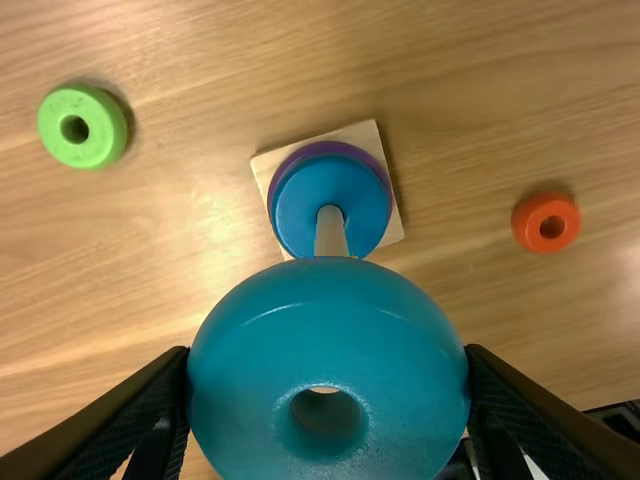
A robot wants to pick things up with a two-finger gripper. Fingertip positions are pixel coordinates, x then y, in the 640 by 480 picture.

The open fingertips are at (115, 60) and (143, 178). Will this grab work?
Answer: No

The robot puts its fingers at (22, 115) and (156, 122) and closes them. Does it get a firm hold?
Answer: Yes

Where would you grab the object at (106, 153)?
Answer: [[74, 65], [107, 182]]

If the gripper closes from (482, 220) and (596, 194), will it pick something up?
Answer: Yes

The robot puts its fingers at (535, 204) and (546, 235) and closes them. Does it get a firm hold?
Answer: No

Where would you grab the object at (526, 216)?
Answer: [[513, 257], [567, 180]]

